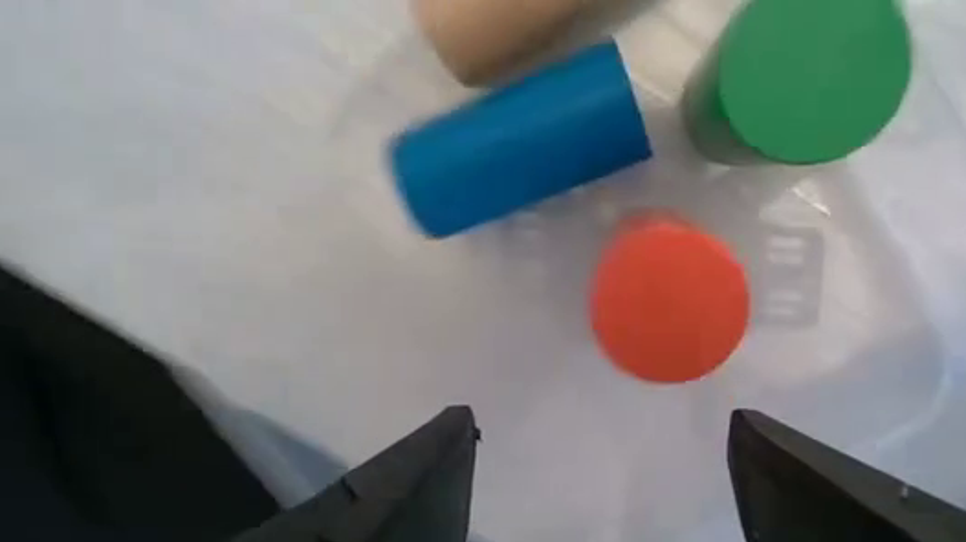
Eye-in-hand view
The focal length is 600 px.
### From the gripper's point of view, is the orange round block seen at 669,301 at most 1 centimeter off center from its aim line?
nope

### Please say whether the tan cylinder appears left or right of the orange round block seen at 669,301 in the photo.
left

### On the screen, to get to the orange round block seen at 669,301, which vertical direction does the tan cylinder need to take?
down

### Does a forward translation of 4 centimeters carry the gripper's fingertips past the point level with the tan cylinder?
nope

